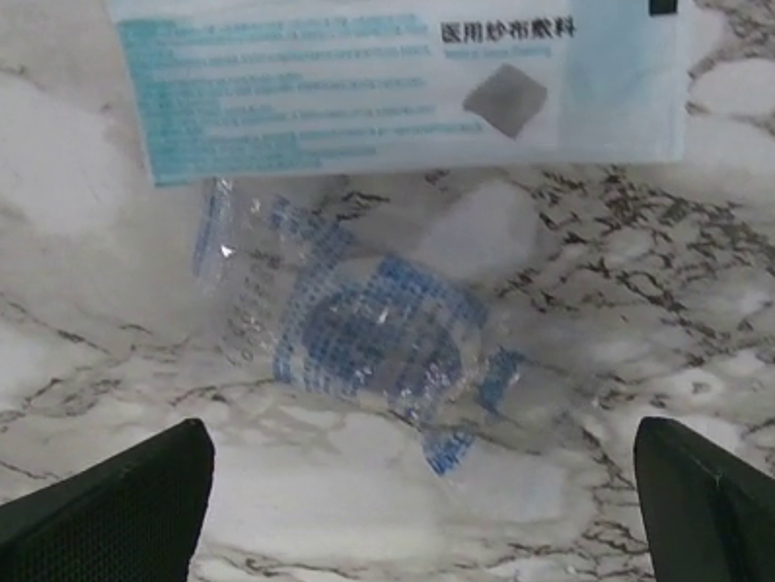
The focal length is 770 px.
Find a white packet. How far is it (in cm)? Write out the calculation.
Location: (322, 18)
Edge pixels: (117, 24), (680, 24)
Size in the image = 680 − 117 = 563 px
Actual size ≈ 9.9 cm
Depth = focal length × actual size ÷ size in the image = 770 × 9.9 ÷ 563 = 13.5 cm
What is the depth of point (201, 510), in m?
0.139
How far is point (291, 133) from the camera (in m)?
0.143
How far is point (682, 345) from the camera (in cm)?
16.1
